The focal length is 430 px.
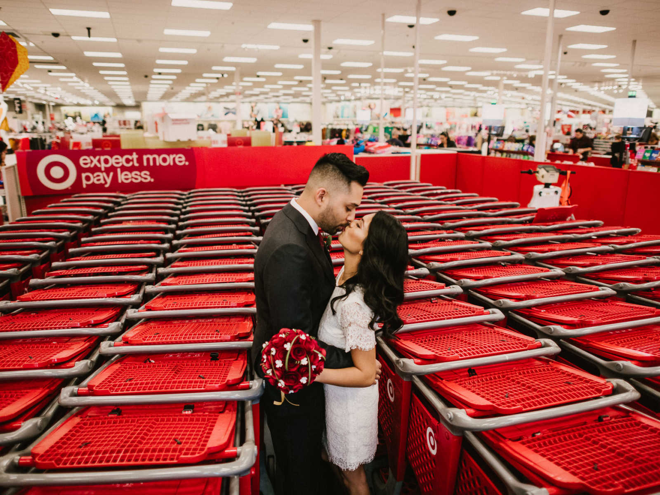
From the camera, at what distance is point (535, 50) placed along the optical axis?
14484mm

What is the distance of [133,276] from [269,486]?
1.59 metres

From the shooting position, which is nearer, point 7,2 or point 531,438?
point 531,438

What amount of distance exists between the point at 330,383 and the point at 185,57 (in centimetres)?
1700

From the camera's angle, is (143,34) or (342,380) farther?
(143,34)

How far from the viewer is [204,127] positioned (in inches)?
1064

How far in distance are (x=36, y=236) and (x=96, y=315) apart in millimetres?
2026

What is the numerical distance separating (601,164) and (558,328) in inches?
404

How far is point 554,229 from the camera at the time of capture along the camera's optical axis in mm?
4074

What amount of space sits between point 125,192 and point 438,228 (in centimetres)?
494

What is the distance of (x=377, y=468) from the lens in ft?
8.14

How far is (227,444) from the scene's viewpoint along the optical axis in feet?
4.99

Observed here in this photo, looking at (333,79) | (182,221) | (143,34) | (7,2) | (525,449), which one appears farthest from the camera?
(333,79)

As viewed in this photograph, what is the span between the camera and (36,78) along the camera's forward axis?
2100 cm

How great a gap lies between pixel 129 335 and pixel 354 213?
1.28 metres

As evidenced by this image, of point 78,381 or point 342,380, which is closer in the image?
point 342,380

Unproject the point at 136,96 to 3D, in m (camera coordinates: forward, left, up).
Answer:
(32.69, 14.73, 11.47)

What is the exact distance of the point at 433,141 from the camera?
23141 mm

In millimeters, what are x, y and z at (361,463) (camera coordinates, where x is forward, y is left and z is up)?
(1945, -143, -976)

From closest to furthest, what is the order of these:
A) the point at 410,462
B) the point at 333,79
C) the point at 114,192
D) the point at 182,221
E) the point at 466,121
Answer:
1. the point at 410,462
2. the point at 182,221
3. the point at 114,192
4. the point at 333,79
5. the point at 466,121

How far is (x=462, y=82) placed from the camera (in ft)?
77.5

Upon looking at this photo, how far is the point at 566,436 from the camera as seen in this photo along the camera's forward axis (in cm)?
163

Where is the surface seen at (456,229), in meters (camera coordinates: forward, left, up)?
(4.20, -1.23, 0.17)
